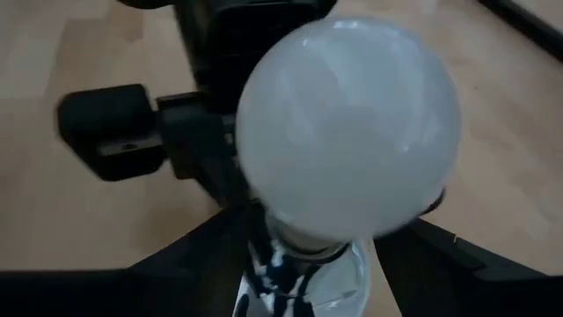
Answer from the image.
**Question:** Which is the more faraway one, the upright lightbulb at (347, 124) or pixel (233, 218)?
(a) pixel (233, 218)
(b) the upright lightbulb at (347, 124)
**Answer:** (a)

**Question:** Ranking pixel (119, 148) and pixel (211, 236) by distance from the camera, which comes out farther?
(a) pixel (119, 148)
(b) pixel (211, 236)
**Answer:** (a)

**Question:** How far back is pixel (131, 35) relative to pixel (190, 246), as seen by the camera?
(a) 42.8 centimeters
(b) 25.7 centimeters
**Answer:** (b)

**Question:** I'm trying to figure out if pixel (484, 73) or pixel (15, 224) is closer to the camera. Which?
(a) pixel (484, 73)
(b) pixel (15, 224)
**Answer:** (b)

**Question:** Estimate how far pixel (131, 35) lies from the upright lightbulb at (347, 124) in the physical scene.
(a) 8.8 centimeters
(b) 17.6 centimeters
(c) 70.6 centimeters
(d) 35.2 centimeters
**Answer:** (d)

